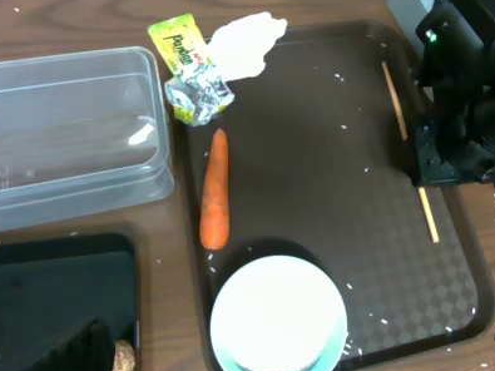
- Along the approach axis only, how far from the fingertips to the carrot at <216, 214>?
- 28.4 cm
- Quick one: lateral offset from the jaws to the carrot at <216, 214>?
- Left 9.0 cm
